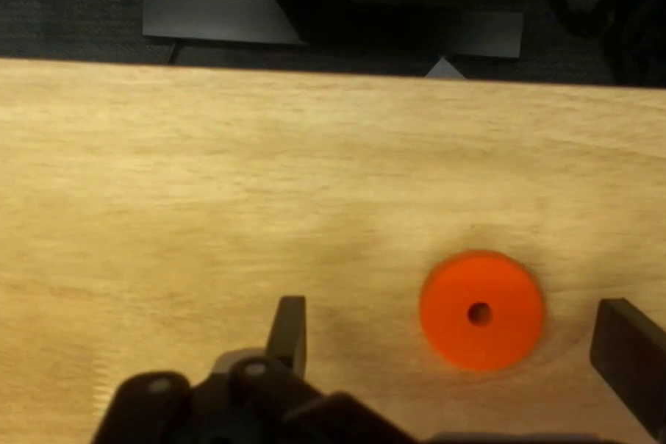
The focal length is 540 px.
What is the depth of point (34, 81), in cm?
17.6
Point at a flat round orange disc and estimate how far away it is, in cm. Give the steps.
Position in the image: (481, 339)
Edges: (418, 310), (545, 310)
Apparent size = 545 − 418 = 127 px
Physical size ≈ 3.8 cm
Distance = focal length × physical size ÷ apparent size = 540 × 3.8 ÷ 127 = 16.2 cm
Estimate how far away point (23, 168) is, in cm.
18.1
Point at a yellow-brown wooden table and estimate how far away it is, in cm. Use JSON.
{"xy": [117, 206], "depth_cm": 18.0}
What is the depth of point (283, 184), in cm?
17.4
